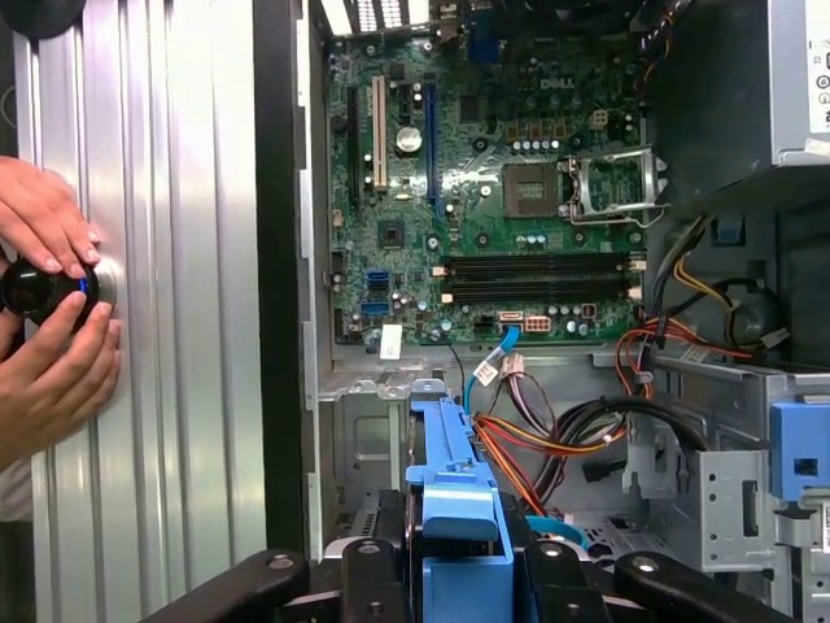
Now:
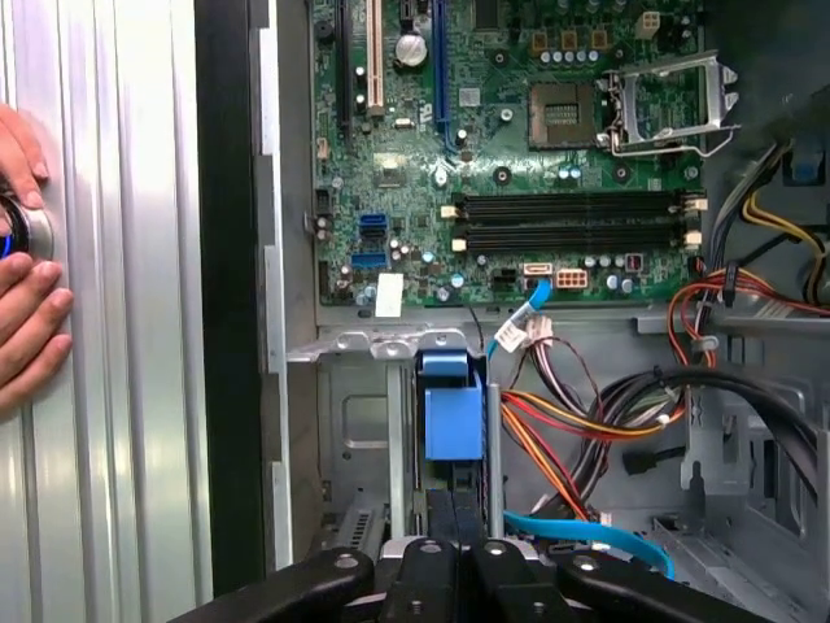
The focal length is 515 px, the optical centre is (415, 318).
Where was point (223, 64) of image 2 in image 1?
[275, 196]
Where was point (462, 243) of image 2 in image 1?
[449, 296]
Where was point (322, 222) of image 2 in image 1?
[337, 278]
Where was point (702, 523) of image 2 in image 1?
[646, 522]
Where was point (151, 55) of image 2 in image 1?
[196, 137]
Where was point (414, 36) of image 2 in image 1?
[411, 128]
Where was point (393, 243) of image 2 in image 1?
[394, 295]
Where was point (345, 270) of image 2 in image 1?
[356, 317]
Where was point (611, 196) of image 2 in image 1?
[570, 257]
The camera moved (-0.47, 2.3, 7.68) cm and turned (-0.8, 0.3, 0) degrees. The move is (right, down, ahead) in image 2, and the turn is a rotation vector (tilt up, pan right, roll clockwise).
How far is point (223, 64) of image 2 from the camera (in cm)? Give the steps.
Same point in image 1: (275, 196)
Lens distortion: small
With the camera's turn undone = (275, 196) rotated by (0.8, -0.3, 0) degrees = (272, 188)
Disparity in y = 188 - 64 = 124 px
Pixels from centre = 188 - 318 = -130 px
Depth = (focal length * move down - pixels from centre * move ahead) / disparity = (515 * 2.3 - (-130) * 7.68) / 124 = (1184.5 - (-998.4)) / 124 = 2182.9 / 124 = 17.6 cm
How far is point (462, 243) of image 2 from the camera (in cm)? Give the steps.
Same point in image 1: (449, 296)
Lens distortion: small
With the camera's turn undone = (449, 296) rotated by (0.8, -0.3, 0) degrees = (446, 289)
Disparity in y = 289 - 243 = 46 px
Pixels from centre = 289 - 318 = -29 px
Depth = (focal length * move down - pixels from centre * move ahead) / disparity = (515 * 2.3 - (-29) * 7.68) / 46 = (1184.5 - (-222.72)) / 46 = 1407.22 / 46 = 30.6 cm
